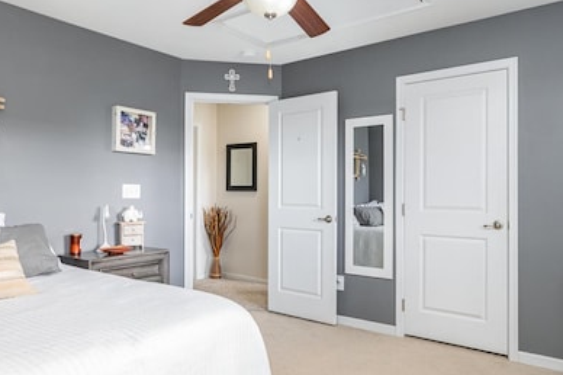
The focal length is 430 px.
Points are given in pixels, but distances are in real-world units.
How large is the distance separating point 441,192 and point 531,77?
102cm

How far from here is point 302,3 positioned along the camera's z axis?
2022 millimetres

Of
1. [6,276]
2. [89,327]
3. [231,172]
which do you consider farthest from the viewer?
[231,172]

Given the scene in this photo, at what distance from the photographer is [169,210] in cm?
401

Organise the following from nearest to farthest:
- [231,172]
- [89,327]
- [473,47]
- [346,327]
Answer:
[89,327], [473,47], [346,327], [231,172]

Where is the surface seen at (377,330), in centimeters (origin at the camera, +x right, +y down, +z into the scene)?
(82, 121, 361)

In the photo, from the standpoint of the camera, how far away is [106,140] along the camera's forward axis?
3.54 metres

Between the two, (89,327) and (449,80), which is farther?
(449,80)

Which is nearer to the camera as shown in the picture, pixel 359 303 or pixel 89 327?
pixel 89 327

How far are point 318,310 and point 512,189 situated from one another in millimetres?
1917

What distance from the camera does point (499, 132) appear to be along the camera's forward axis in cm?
306

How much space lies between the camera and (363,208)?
374cm

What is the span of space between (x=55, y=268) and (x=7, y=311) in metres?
0.85

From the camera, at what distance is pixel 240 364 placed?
5.73 feet

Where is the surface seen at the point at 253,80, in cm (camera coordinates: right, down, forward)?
(-27, -105, 423)

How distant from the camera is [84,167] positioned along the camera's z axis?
3.39m

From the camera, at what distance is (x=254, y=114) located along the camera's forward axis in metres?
5.65

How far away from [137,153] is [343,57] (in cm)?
201

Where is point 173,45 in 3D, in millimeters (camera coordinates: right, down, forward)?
(-933, -1230, 3775)

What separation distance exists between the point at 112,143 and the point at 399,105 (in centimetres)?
238

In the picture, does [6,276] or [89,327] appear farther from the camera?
[6,276]

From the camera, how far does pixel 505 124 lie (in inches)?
119

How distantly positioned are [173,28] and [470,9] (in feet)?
7.21
